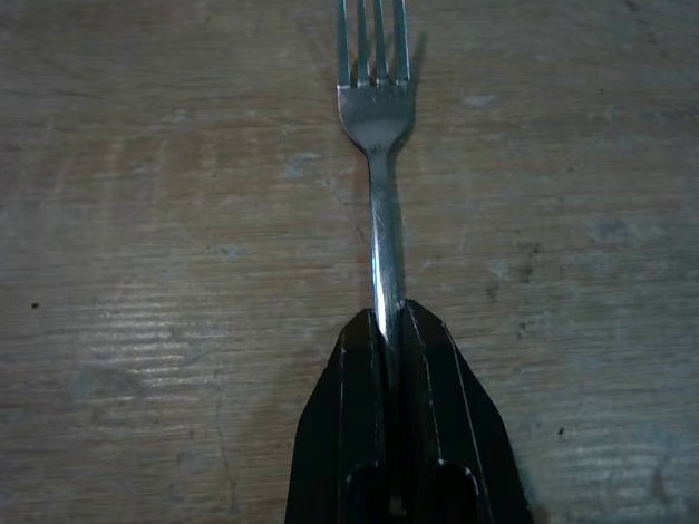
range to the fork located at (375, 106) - 125 mm
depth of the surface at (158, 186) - 126 mm
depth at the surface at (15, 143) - 130 mm
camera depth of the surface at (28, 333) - 111 mm
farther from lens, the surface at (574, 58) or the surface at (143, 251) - the surface at (574, 58)
